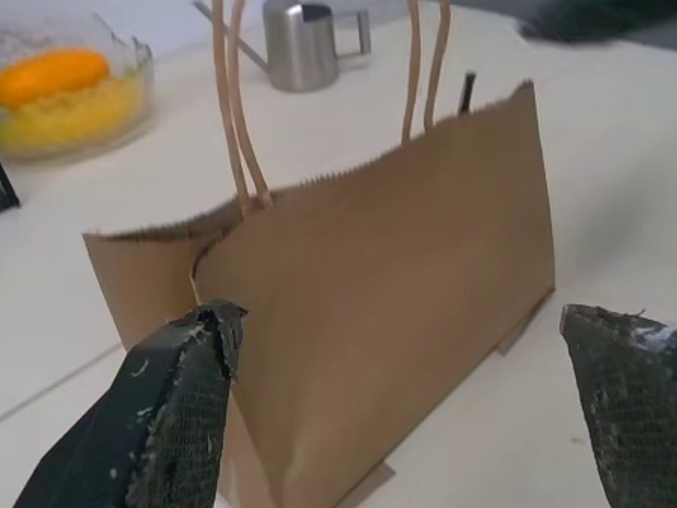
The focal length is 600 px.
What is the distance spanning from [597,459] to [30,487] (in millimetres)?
78

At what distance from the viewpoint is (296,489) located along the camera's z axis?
229mm

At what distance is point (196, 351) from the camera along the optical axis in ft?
0.269

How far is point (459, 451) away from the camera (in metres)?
0.272

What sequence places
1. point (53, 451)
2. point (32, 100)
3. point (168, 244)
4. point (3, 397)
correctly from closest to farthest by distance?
point (53, 451)
point (168, 244)
point (3, 397)
point (32, 100)

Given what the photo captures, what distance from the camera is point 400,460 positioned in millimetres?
271

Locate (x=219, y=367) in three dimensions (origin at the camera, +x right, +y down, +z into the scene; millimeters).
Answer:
(-19, 18, 94)

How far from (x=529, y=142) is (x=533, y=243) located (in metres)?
0.054

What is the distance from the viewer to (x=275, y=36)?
0.593m

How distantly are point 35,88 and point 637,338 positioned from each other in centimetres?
59.8

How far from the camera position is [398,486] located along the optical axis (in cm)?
26.1

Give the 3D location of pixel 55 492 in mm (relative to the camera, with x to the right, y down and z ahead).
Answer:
(-28, 24, 59)

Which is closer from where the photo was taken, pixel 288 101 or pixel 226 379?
pixel 226 379

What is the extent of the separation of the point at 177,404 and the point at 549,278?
297 millimetres

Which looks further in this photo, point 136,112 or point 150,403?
point 136,112

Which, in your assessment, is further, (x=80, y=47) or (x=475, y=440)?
(x=80, y=47)

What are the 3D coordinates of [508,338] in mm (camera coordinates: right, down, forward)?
(94, 47, 325)

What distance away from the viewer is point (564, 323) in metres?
0.105

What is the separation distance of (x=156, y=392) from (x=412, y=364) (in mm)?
208

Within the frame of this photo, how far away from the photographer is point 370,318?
24.4 cm

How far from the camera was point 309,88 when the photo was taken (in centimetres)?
61.5

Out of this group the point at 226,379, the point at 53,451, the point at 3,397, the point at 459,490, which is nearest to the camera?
the point at 53,451

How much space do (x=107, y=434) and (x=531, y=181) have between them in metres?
0.273
